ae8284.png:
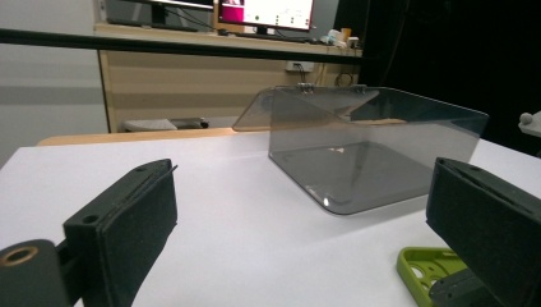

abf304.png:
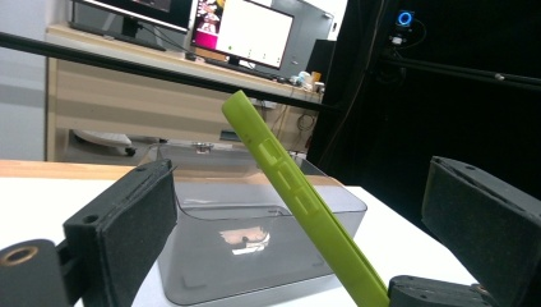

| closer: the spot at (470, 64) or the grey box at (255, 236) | the grey box at (255, 236) |
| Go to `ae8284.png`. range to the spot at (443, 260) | 0.223 metres |
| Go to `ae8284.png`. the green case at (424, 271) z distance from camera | 0.213 metres |
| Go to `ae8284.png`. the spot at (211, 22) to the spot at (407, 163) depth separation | 1.501 metres |
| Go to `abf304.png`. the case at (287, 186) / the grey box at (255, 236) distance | 0.150 metres |
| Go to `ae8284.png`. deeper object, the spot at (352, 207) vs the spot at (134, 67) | the spot at (134, 67) |
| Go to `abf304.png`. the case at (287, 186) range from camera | 0.123 metres |
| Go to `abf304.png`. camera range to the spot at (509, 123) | 1.029 metres |
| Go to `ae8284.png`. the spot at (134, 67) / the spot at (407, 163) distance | 1.313 metres |
